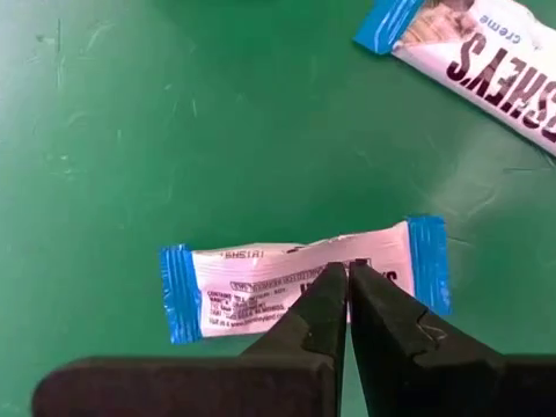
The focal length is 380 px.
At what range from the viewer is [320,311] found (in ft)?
0.239

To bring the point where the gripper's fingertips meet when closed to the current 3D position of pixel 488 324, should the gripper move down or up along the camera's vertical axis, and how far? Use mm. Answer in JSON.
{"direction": "down", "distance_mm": 19}

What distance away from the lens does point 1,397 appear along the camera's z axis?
15.5 cm

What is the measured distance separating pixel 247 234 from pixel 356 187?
0.133 ft

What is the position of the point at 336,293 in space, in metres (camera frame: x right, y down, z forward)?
(0.013, 0.019, 0.082)

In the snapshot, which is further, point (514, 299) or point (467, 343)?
point (514, 299)

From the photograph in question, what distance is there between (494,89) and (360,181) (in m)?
0.048

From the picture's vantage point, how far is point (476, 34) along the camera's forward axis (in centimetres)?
10.3

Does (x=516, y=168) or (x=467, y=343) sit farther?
(x=516, y=168)

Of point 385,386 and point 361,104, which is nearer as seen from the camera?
point 385,386

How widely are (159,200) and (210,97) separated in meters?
0.040

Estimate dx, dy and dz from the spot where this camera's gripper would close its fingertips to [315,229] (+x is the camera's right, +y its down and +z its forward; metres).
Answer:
(-0.007, -0.013, 0.018)

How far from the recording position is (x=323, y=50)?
121 mm

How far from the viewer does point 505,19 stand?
0.101m

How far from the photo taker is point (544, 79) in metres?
0.101

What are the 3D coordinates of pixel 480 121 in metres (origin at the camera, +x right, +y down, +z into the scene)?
(0.064, -0.028, 0.114)

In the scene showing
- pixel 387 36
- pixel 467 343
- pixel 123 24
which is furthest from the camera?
pixel 123 24

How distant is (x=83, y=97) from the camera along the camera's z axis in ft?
0.452

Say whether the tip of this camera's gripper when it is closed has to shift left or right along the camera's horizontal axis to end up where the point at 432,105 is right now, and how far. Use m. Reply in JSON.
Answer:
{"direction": "right", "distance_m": 0.029}

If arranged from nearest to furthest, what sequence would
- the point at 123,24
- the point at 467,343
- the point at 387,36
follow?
the point at 467,343 → the point at 387,36 → the point at 123,24

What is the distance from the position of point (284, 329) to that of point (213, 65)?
0.314 feet

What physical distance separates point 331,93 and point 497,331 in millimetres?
96

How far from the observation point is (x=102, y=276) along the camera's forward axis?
0.143m

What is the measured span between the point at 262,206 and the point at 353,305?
5.3 cm

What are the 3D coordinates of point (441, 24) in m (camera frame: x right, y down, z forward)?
(0.048, -0.053, 0.105)

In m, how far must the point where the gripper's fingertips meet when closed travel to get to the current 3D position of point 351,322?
0.017

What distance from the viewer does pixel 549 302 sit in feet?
0.375
